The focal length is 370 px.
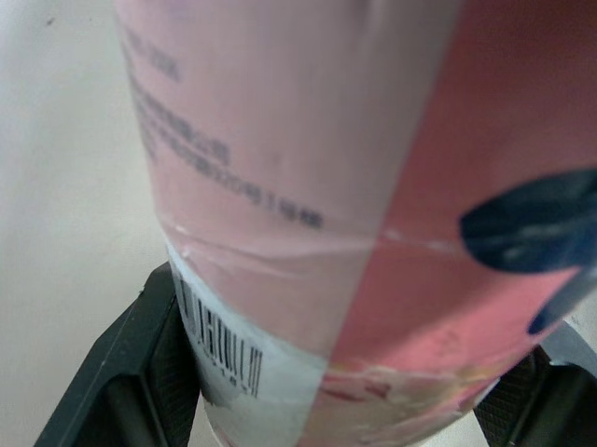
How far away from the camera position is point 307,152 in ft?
0.15

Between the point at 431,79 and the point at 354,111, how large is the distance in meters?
0.01

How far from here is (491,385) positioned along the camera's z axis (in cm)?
6.4

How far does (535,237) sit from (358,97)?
0.106 ft

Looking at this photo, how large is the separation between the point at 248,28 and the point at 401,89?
0.02m

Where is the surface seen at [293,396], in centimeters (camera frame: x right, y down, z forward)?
(-0.1, 2.7, 5.6)

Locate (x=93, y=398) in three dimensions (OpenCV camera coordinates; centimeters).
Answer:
(-3.2, 2.7, 5.6)

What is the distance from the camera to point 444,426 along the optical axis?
66mm

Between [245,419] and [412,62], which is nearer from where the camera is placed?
[412,62]

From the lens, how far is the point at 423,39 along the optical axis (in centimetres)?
4.2

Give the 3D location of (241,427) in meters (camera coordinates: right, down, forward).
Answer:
(-0.011, 0.038, 0.068)

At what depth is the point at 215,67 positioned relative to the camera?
46 millimetres

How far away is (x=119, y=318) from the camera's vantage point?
66 mm

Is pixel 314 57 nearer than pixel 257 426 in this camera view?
Yes

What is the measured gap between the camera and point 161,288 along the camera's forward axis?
0.233 feet

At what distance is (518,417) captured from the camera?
66mm

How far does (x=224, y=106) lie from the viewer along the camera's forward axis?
0.05 metres

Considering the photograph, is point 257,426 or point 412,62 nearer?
point 412,62
